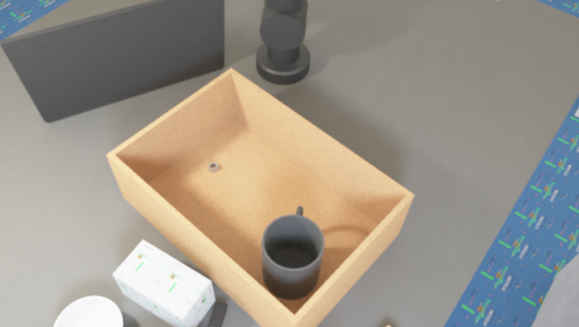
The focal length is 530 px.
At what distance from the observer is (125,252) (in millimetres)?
824

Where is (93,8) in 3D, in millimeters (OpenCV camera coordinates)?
(-439, -349, 1176)

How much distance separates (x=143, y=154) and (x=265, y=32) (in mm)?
316

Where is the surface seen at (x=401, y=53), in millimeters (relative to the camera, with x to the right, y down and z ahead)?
(238, -235, 1119)

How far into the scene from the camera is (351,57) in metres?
1.107

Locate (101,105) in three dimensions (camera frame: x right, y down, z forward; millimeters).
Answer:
(-357, -111, 997)

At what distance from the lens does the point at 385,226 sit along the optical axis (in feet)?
2.394

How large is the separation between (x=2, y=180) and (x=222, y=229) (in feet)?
1.290

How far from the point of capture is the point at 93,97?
3.174 ft

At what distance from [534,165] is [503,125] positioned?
9.9cm

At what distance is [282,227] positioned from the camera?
77.3 cm

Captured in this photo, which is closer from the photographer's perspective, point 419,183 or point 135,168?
point 135,168

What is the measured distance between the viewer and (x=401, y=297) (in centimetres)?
79.5

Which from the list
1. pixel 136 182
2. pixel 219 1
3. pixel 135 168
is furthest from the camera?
pixel 219 1

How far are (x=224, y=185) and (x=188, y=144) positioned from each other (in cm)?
10.0

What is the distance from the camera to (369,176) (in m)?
0.799

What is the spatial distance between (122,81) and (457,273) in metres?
0.670

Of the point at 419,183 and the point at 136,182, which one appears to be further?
the point at 419,183

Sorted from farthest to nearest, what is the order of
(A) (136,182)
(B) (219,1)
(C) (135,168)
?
(B) (219,1) → (C) (135,168) → (A) (136,182)

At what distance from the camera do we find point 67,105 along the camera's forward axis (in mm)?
953

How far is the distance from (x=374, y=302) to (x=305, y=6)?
542 millimetres

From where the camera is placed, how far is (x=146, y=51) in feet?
3.039
